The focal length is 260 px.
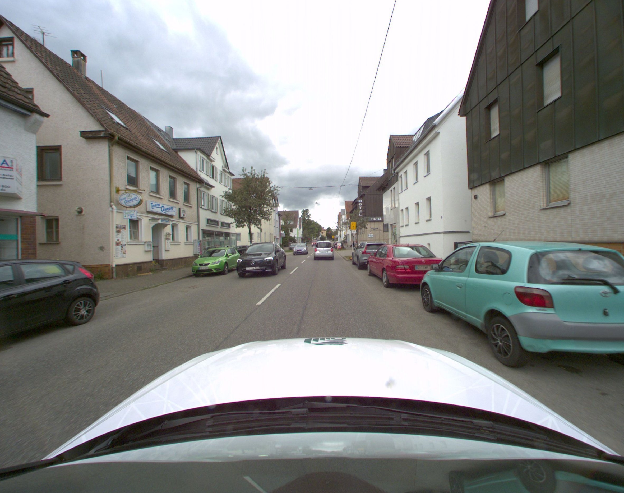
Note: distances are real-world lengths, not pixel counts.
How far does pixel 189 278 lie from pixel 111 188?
5175 mm

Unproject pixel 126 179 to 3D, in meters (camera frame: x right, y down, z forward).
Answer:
(-8.99, -3.24, 12.78)

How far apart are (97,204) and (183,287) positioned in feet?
18.9

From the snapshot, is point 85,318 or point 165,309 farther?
point 165,309

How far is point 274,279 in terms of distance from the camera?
35.3 feet

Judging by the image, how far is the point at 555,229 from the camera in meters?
6.76

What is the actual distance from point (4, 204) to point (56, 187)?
470cm

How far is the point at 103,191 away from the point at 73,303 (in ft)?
27.3

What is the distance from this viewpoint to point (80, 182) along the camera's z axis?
1172cm

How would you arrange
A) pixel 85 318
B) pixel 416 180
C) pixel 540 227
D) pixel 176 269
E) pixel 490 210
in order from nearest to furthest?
pixel 85 318 < pixel 540 227 < pixel 490 210 < pixel 176 269 < pixel 416 180

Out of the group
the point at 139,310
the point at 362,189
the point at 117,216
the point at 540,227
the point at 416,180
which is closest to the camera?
the point at 139,310

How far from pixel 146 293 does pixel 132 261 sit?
185 inches

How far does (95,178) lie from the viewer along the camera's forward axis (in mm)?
11616

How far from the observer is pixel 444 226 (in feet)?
43.8

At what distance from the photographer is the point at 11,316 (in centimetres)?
439

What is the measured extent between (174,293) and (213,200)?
51.2 feet

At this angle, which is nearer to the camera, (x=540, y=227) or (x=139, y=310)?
(x=139, y=310)

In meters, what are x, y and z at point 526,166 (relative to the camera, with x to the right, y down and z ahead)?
(6.64, -2.45, 7.63)

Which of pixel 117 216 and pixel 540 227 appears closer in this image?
pixel 540 227

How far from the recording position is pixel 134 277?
12681 millimetres

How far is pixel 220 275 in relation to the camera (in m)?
13.7

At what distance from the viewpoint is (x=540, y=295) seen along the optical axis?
277 centimetres

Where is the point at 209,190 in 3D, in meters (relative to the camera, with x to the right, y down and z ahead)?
(-8.56, -4.67, 21.70)
